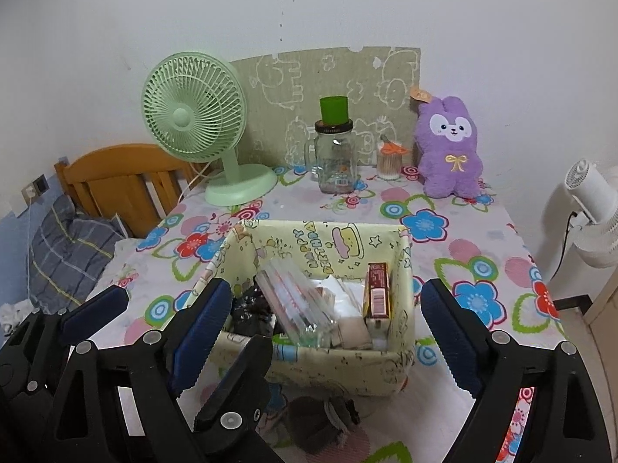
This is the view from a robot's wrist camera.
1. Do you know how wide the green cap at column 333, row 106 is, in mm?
I'd put it at 49 millimeters.
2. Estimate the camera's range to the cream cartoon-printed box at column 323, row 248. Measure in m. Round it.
0.30 meters or so.
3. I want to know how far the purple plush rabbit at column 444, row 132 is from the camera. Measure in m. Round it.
0.47 meters or so.
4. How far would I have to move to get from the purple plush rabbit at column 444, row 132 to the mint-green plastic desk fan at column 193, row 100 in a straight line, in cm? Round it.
Straight line: 45 centimeters.
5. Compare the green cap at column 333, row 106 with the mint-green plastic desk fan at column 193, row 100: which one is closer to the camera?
That's the mint-green plastic desk fan.
